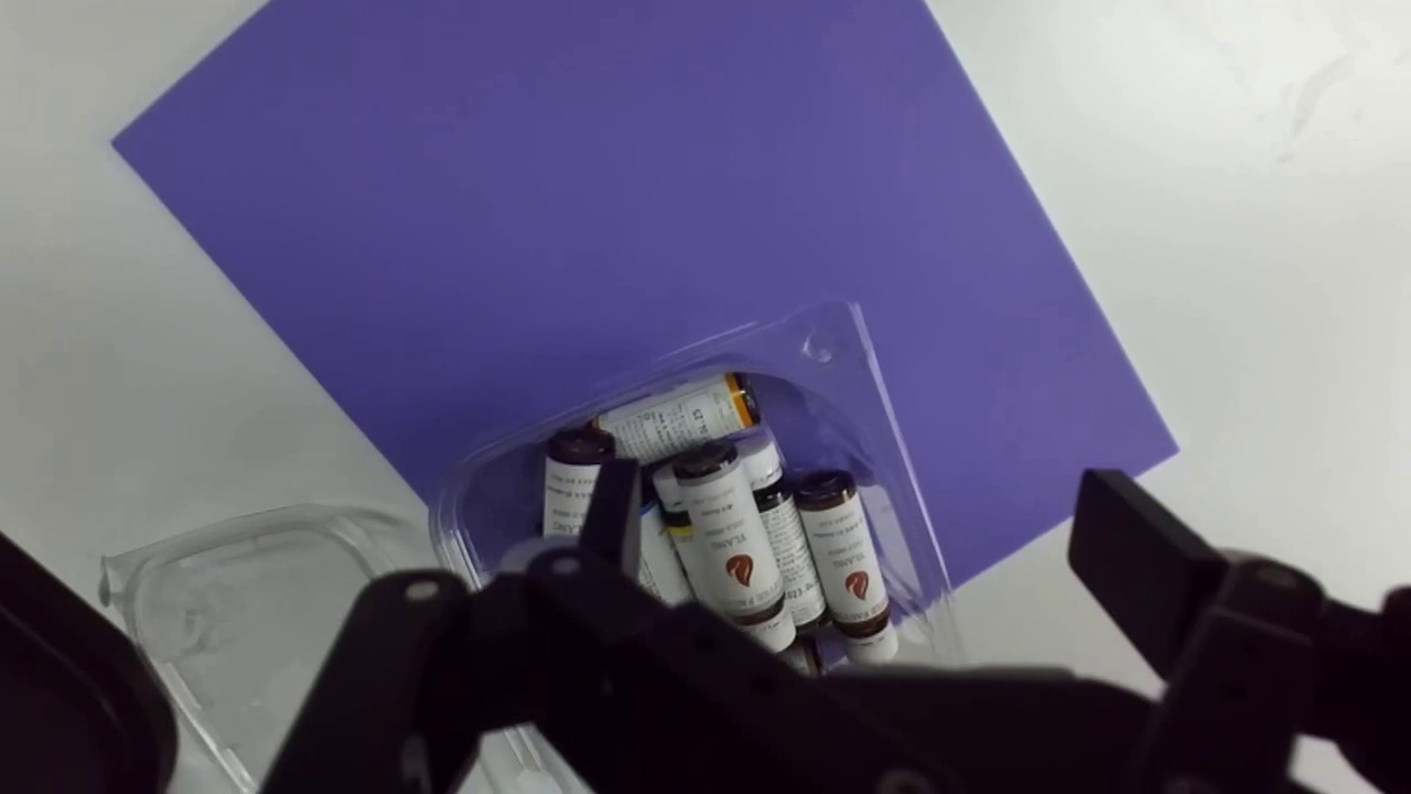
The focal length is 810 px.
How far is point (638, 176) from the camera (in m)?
0.29
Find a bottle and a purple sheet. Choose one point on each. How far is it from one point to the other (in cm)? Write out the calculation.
Bottle: pixel (825, 494), depth ≈ 30.6 cm
Purple sheet: pixel (507, 189), depth ≈ 29.2 cm
Difference across the image ≈ 16.2 cm
Depth difference = 30.6 - 29.2 = 1.4 cm
Distance = √(difference across the image² + depth difference²) = √(16.2² + 1.4²) = 16.3 cm
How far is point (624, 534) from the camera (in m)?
0.13
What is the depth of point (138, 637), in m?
0.34
